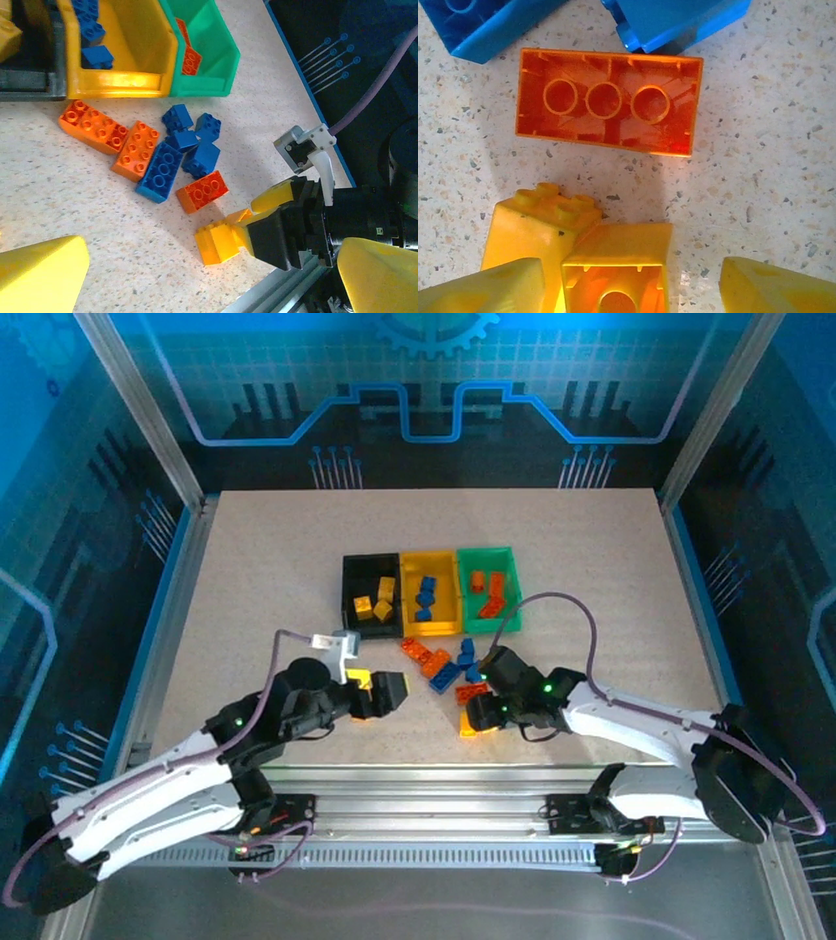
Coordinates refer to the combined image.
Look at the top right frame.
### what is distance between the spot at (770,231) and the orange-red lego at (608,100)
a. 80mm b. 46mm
a. 80mm

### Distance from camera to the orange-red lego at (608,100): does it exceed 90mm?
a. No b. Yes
b. Yes

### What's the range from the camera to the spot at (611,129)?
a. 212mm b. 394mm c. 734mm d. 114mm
d. 114mm

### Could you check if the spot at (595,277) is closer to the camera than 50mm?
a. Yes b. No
b. No

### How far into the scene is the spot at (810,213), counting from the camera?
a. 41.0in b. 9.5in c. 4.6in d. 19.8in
c. 4.6in

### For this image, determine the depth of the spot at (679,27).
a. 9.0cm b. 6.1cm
a. 9.0cm

